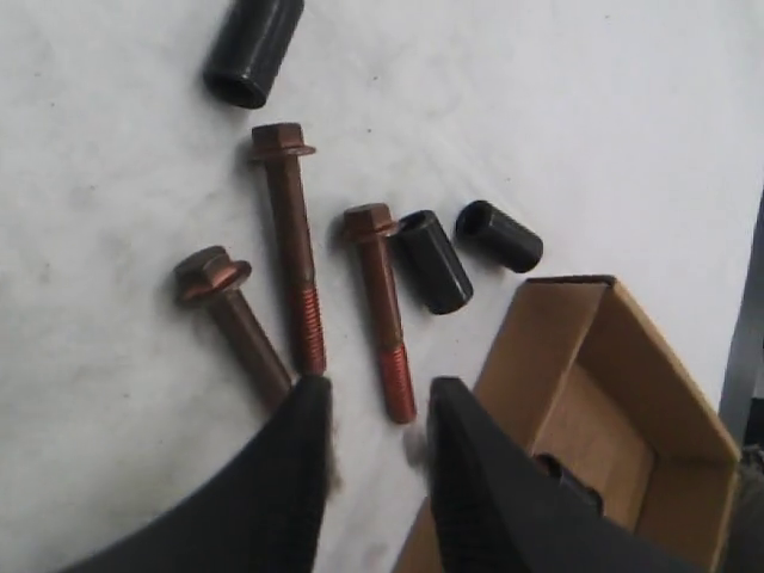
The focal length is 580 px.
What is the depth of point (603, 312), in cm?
22.4
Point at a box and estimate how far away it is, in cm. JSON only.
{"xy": [581, 382], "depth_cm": 25.6}
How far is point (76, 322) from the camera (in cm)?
13.1
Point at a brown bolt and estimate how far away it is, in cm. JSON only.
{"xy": [208, 277], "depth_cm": 13.7}
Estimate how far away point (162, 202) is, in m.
0.144
